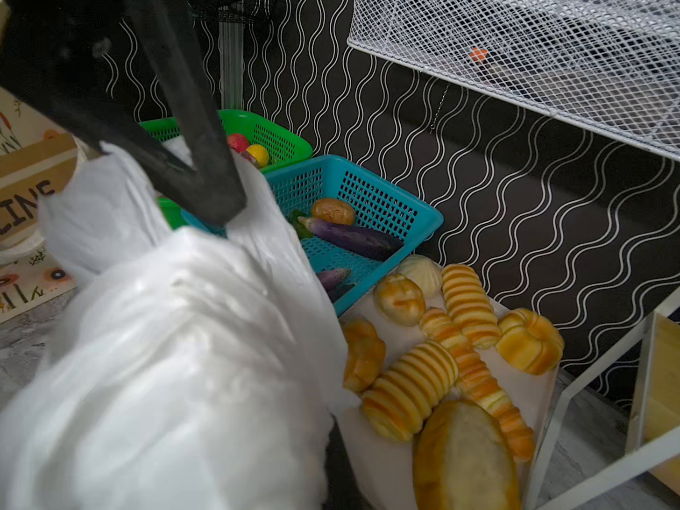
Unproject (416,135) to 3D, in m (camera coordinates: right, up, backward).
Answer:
(0.126, 0.191, -0.544)

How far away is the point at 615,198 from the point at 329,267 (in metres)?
0.394

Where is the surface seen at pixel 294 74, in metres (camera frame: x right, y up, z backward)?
(-0.097, 0.350, -0.644)

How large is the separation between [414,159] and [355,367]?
358 mm

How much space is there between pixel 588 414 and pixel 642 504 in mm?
93

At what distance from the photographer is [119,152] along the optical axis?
8.6 cm

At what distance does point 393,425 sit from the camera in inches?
13.27

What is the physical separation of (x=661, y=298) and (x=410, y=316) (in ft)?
1.015

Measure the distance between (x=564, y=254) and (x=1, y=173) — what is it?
0.700 meters

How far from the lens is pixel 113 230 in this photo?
0.077 meters

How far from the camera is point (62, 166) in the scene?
0.345 metres

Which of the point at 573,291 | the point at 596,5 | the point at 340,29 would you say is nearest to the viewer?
the point at 596,5

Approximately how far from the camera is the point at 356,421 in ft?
1.179

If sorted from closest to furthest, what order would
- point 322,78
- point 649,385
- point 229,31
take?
point 649,385 → point 322,78 → point 229,31

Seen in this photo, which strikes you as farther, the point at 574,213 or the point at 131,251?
the point at 574,213

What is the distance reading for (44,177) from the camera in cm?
33.1

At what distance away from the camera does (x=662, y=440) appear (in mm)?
219

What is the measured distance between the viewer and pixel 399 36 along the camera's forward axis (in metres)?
0.364

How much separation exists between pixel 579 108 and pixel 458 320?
11.37 inches

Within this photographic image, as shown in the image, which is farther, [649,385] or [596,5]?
[596,5]

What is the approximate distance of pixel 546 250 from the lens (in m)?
0.487

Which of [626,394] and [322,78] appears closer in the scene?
[626,394]

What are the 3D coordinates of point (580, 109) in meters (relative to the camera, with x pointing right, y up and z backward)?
(0.214, 0.122, -0.298)
